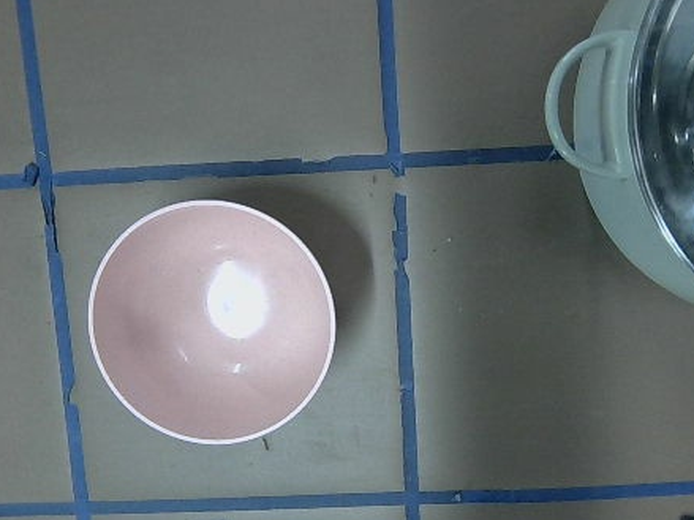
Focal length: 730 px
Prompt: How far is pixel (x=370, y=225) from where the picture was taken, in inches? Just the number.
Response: 19.6

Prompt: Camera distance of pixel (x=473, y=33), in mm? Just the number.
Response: 476

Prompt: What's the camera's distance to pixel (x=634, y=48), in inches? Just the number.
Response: 13.5

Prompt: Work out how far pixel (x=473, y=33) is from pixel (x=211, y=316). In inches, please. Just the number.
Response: 10.1

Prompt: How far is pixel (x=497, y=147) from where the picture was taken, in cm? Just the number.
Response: 48.3

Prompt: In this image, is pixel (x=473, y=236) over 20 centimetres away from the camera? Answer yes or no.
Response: yes

